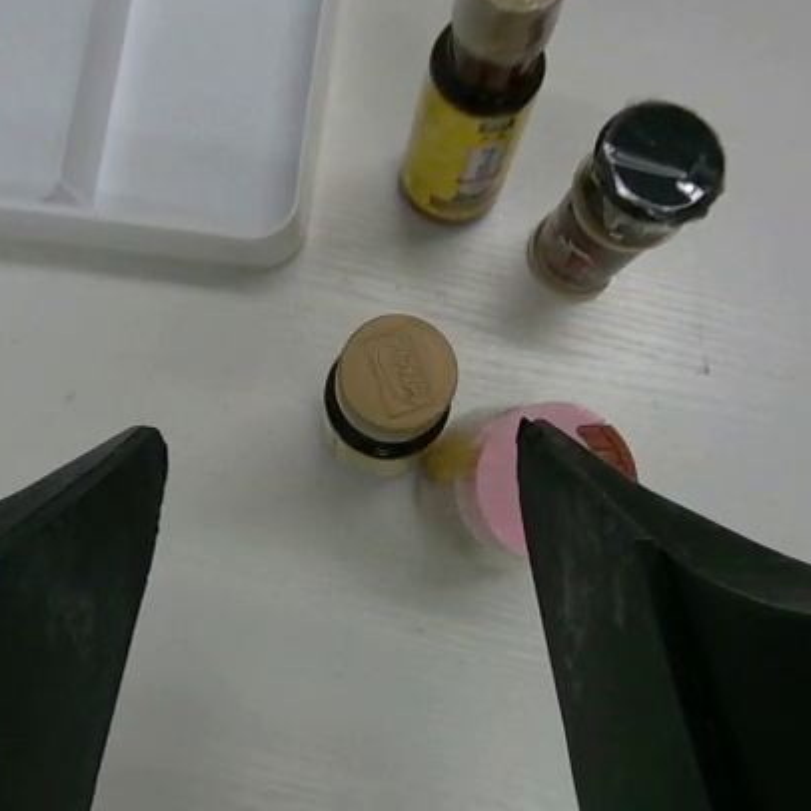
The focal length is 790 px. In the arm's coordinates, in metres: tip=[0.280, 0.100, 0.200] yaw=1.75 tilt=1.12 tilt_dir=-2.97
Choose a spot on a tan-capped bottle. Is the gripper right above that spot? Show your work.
Tan-capped bottle: at (390, 392)
Spot straight below the gripper: (349, 489)
Gap right in the image ~ 0.011 m
Gap up in the image ~ 0.013 m
Image right, in the arm's axes = (cos(yaw), sin(yaw)) = (cos(1.75), sin(1.75)) = (-0.178, 0.984)
Image up, in the arm's axes = (-sin(yaw), cos(yaw)) = (-0.984, -0.178)
Move = gap right * image right + gap up * image up = 0.011 * (-0.178, 0.984) + 0.013 * (-0.984, -0.178) = (-0.015, 0.009) m
New position = tip + move = (0.280, 0.100) + (-0.015, 0.009) = (0.265, 0.109) m
Length of the move = sqrt((-0.015)**2 + 0.009**2) = 0.017 m
Lined up (within 0.02 m)? 0.017 < 0.02, so yes
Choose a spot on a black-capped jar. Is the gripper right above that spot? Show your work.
Black-capped jar: at (624, 202)
Spot straight below the gripper: (349, 489)
Gap right in the image ~ 0.084 m
Gap up in the image ~ 0.079 m
Image right, in the arm's axes = (cos(yaw), sin(yaw)) = (cos(1.75), sin(1.75)) = (-0.178, 0.984)
Image up, in the arm's axes = (-sin(yaw), cos(yaw)) = (-0.984, -0.178)
Move = gap right * image right + gap up * image up = 0.084 * (-0.178, 0.984) + 0.079 * (-0.984, -0.178) = (-0.093, 0.069) m
New position = tip + move = (0.280, 0.100) + (-0.093, 0.069) = (0.187, 0.169) m
Length of the move = sqrt((-0.093)**2 + 0.069**2) = 0.116 m
Lined up (within 0.02 m)? 0.116 >= 0.02, so no
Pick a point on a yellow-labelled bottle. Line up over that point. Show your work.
Yellow-labelled bottle: at (494, 72)
Spot straight below the gripper: (349, 489)
Gap right in the image ~ 0.044 m
Gap up in the image ~ 0.113 m
Image right, in the arm's axes = (cos(yaw), sin(yaw)) = (cos(1.75), sin(1.75)) = (-0.178, 0.984)
Image up, in the arm's axes = (-sin(yaw), cos(yaw)) = (-0.984, -0.178)
Move = gap right * image right + gap up * image up = 0.044 * (-0.178, 0.984) + 0.113 * (-0.984, -0.178) = (-0.119, 0.023) m
New position = tip + move = (0.280, 0.100) + (-0.119, 0.023) = (0.161, 0.123) m
Length of the move = sqrt((-0.119)**2 + 0.023**2) = 0.121 m
Lined up before moving (within 0.02 m)? 0.121 >= 0.02, so no
